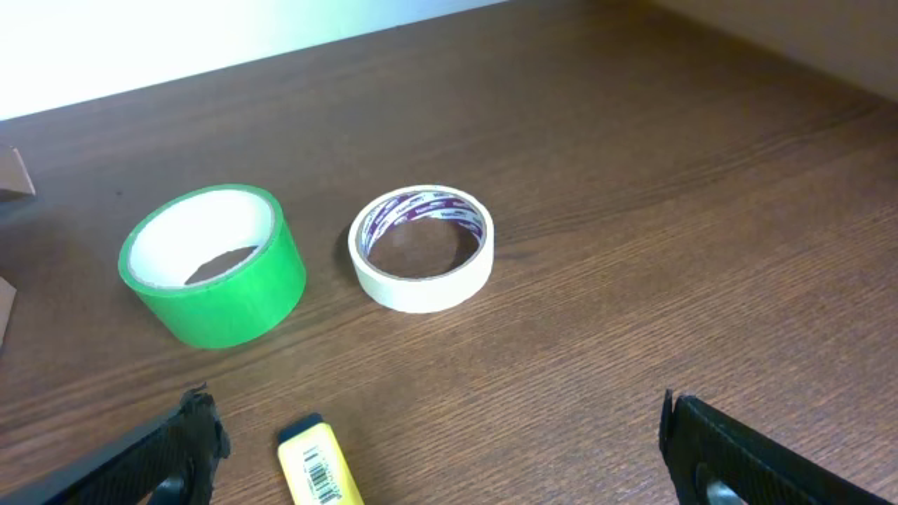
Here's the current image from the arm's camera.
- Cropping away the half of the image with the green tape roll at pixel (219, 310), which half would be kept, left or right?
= right
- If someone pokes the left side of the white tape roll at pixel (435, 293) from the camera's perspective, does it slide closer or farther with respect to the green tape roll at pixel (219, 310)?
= farther
